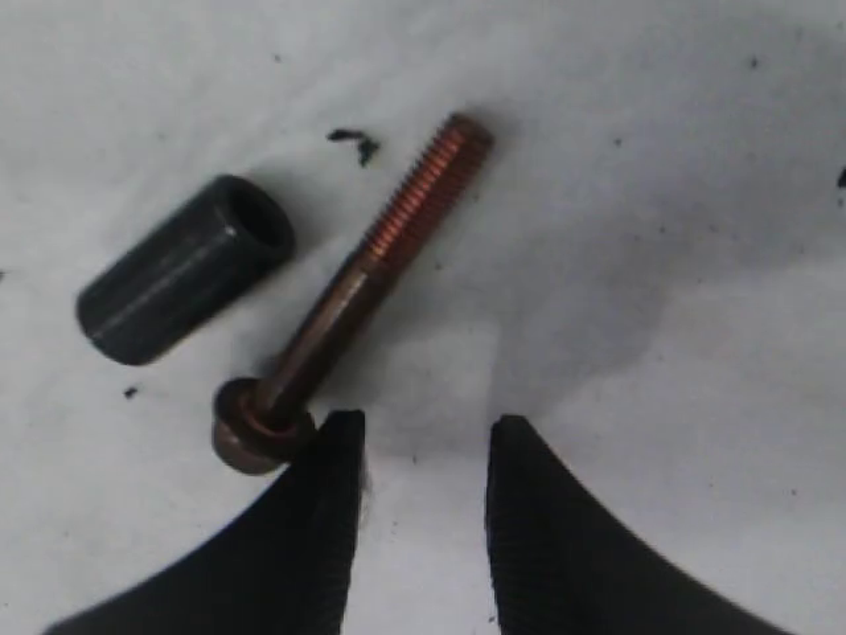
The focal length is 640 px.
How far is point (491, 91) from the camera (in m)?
0.103
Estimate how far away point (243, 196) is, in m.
0.105
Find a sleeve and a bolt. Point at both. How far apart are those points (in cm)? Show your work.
Sleeve: at (185, 269), depth ≈ 10.3 cm
Bolt: at (357, 283), depth ≈ 11.0 cm
Offset in the image plane ≈ 2.6 cm
Depth offset = 11.0 - 10.3 = 0.7 cm
Total distance = √(offset in the image plane² + depth offset²) = √(2.6² + 0.7²) = 2.7 cm
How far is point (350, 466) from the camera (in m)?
0.104
